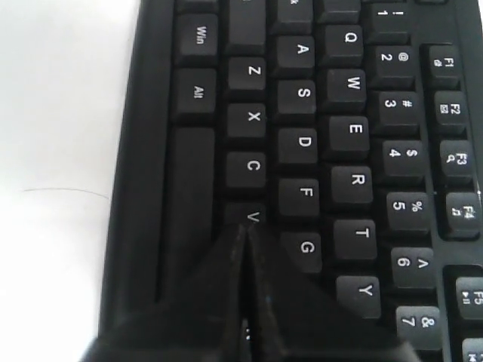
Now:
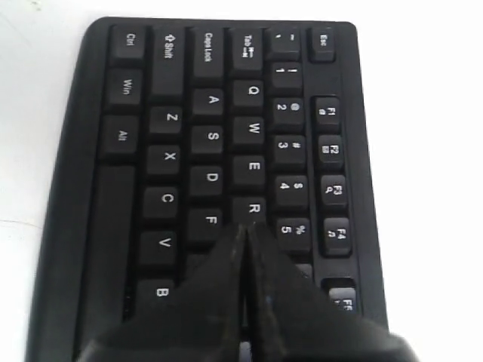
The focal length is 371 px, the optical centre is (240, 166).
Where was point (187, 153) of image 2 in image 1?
[273, 113]
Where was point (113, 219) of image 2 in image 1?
[191, 189]
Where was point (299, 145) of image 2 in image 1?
[410, 104]
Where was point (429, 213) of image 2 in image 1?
out of view
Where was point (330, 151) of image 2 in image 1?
[450, 110]
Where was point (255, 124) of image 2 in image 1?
[354, 78]
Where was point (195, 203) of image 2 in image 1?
[284, 172]
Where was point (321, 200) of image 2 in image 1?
[441, 170]
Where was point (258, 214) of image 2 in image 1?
[363, 187]
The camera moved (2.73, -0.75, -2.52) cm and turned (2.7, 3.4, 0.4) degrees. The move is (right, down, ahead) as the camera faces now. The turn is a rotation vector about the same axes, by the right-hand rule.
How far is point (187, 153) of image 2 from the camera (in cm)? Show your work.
In image 1: (273, 113)
Lens distortion: small
Corrected for the turn = (273, 113) rotated by (-2.7, -3.4, -0.4) degrees = (250, 131)
Shift in x = 250 − 187 = 63 px
Pixels from centre = 250 − 240 = 10 px
Depth = (focal length × move right − pixels from centre × move ahead) ÷ shift = (371 × 2.73 − 10 × (-2.52)) ÷ 63 = (1012.83 − (-25.2)) ÷ 63 = 1038.03 ÷ 63 = 16.5 cm
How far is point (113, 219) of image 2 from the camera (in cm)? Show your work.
In image 1: (191, 189)
Lens distortion: small
Corrected for the turn = (191, 189) rotated by (-2.7, -3.4, -0.4) degrees = (168, 207)
Shift in x = 168 − 113 = 55 px
Pixels from centre = 168 − 240 = -72 px
Depth = (focal length × move right − pixels from centre × move ahead) ÷ shift = (371 × 2.73 − (-72) × (-2.52)) ÷ 55 = (1012.83 − 181.44) ÷ 55 = 831.39 ÷ 55 = 15.1 cm
